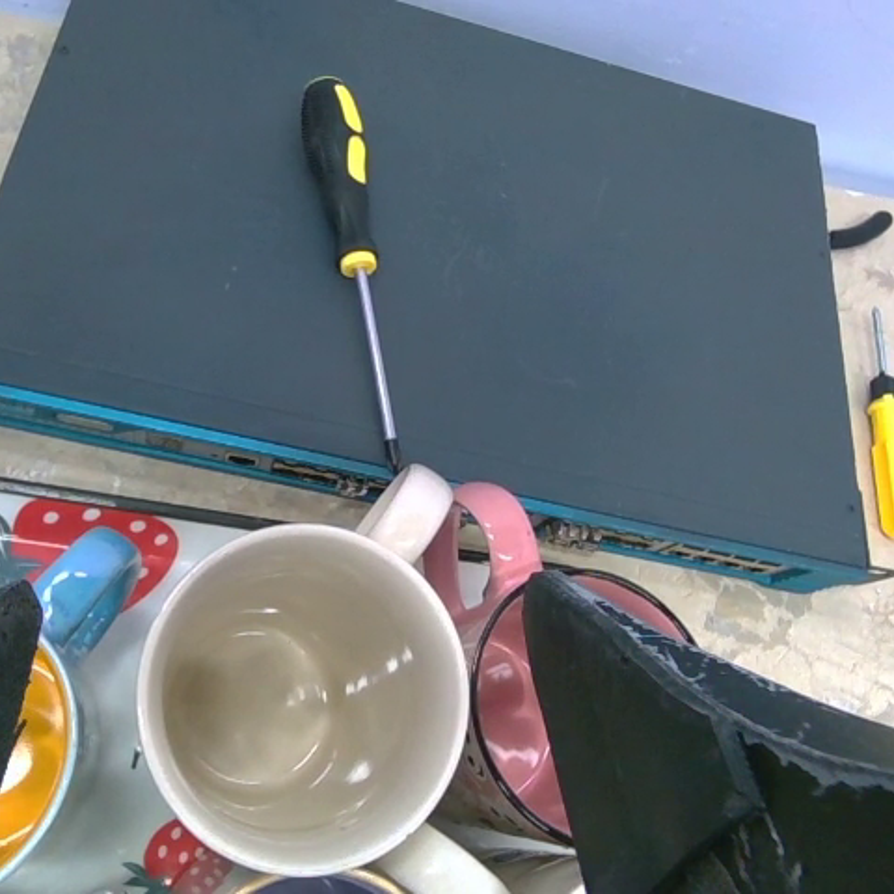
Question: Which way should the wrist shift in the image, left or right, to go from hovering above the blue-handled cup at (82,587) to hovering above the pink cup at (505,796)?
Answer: right

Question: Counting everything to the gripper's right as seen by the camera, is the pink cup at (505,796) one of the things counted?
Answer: yes

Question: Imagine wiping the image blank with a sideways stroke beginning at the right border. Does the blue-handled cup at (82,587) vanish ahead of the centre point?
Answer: no

